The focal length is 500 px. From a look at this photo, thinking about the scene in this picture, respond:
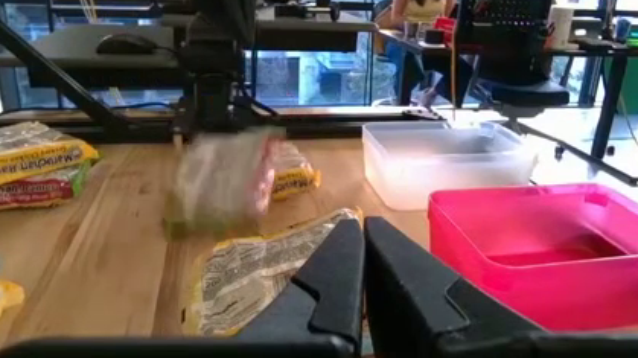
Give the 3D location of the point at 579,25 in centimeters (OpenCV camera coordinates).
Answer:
(142.8, -84.4, 265.4)

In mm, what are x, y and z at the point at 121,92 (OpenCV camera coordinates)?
(-407, -179, 1005)

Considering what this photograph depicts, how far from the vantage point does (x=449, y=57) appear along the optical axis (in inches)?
97.12

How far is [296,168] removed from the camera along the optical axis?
0.56 m

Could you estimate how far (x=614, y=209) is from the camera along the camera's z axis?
0.46m

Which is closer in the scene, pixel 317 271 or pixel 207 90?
pixel 317 271

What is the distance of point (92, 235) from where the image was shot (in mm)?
478

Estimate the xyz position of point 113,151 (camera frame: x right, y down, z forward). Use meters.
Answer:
(-0.286, -0.038, 0.685)

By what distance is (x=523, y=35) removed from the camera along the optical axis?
93.21 inches

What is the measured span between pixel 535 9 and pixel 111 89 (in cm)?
205.7

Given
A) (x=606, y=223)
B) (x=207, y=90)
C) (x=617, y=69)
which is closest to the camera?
(x=606, y=223)

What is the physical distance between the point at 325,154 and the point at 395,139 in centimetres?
11.7

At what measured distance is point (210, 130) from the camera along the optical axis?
72.6 centimetres

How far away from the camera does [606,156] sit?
3205 millimetres

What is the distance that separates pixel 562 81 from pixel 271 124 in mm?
2988

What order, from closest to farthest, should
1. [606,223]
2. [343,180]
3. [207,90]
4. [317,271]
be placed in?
[317,271] < [606,223] < [343,180] < [207,90]

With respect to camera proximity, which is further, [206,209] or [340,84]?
[340,84]

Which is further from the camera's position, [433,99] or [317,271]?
[433,99]

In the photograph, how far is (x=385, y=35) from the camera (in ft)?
9.21

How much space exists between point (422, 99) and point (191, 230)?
2.74 m

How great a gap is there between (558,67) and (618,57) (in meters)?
0.59

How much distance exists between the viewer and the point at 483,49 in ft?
7.70

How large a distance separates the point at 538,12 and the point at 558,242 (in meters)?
2.20
